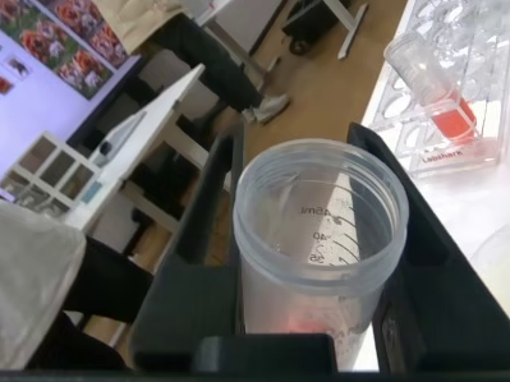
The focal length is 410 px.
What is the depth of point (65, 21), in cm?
281.1
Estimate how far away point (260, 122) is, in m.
2.873
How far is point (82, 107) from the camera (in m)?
2.752
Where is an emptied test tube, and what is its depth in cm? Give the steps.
Pixel: (410, 55)
Edges: (416, 100), (448, 77)
Span in pixels = √((448 − 416)² + (100 − 77)²) = 39 px
Actual span ≈ 3.0 cm
Distance = focal length × actual span / span in pixels = 410 × 3.0 / 39 = 31.5 cm
